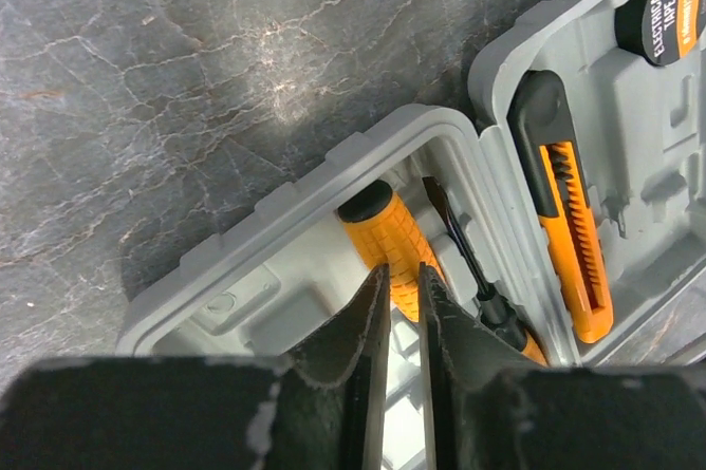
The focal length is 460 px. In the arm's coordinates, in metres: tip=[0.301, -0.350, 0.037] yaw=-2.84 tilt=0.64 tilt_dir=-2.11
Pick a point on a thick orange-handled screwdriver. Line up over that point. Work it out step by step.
Thick orange-handled screwdriver: pixel (382, 229)
Spot straight below the gripper: (369, 239)
Error right in the picture ≈ -0.008 m (measured in the arm's xy plane; from this camera angle, the point appears right of the landing spot)
Error up in the picture ≈ 0.019 m
Picture right, in the arm's axes = (cos(yaw), sin(yaw)) = (cos(-2.84), sin(-2.84)) = (-0.955, -0.297)
Picture up, in the arm's axes = (-sin(yaw), cos(yaw)) = (0.297, -0.955)
Move = error right × picture right + error up × picture up = -0.008 × (-0.955, -0.297) + 0.019 × (0.297, -0.955) = (0.013, -0.016) m
New position = tip + move = (0.301, -0.350) + (0.013, -0.016) = (0.314, -0.366) m
Length of the move = √(0.013² + (-0.016)²) = 0.021 m
Lined up to begin with (within 0.02 m)? 0.021 ≥ 0.02, so no
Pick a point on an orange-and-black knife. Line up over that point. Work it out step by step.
Orange-and-black knife: pixel (541, 124)
Spot straight below the gripper: (369, 239)
Error right in the picture ≈ 0.054 m
Error up in the picture ≈ 0.043 m
Picture right, in the arm's axes = (cos(yaw), sin(yaw)) = (cos(-2.84), sin(-2.84)) = (-0.955, -0.297)
Picture up, in the arm's axes = (-sin(yaw), cos(yaw)) = (0.297, -0.955)
Move = error right × picture right + error up × picture up = 0.054 × (-0.955, -0.297) + 0.043 × (0.297, -0.955) = (-0.039, -0.057) m
New position = tip + move = (0.301, -0.350) + (-0.039, -0.057) = (0.262, -0.407) m
Length of the move = √((-0.039)² + (-0.057)²) = 0.069 m
Lined up to begin with (within 0.02 m)? 0.069 ≥ 0.02, so no
